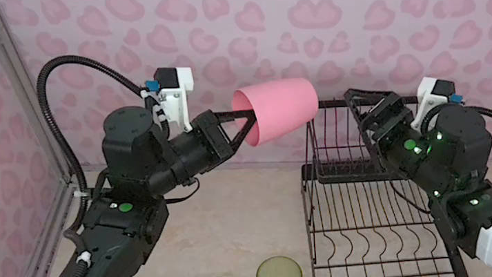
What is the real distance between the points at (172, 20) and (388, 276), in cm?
64.3
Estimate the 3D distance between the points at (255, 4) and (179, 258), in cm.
52.1
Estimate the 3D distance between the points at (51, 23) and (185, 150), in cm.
52.5
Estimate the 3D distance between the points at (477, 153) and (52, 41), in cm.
83.5
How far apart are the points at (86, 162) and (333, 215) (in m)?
0.62
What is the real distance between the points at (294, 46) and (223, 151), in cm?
46.1
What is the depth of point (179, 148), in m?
0.67
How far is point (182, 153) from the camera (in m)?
0.67
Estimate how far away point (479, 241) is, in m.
0.60
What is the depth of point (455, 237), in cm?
62.2
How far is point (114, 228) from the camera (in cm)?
57.8
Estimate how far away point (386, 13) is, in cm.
98.7
